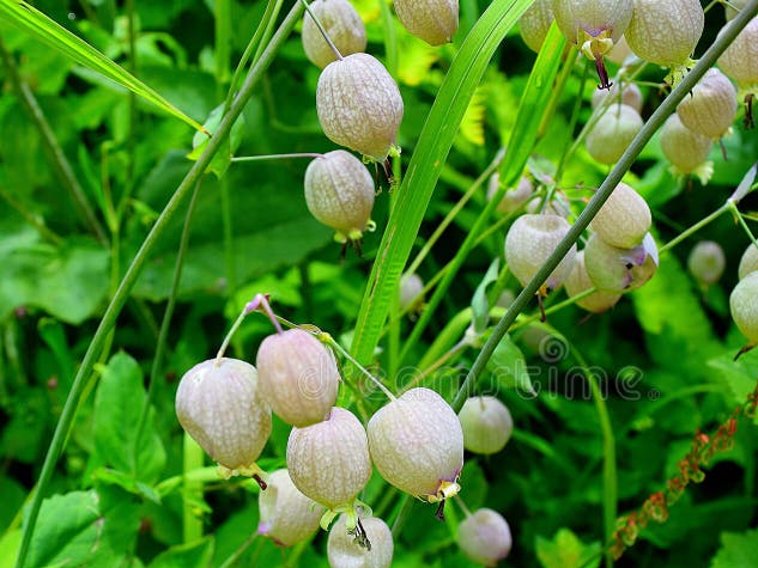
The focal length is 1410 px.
Question: Looking at the swollen seed pod located at (225, 413), how wide is it (centimetres)? A rough figure will do.
Answer: 1 cm

Question: Guess how far the swollen seed pod located at (225, 413) is from the lens.
A: 34 cm
B: 48 cm
C: 17 cm
D: 24 cm
Answer: C: 17 cm

Question: What's the 3D distance the swollen seed pod located at (225, 413) to the broad green leaf located at (757, 566)?
A: 12 cm
B: 6 cm
Answer: A: 12 cm

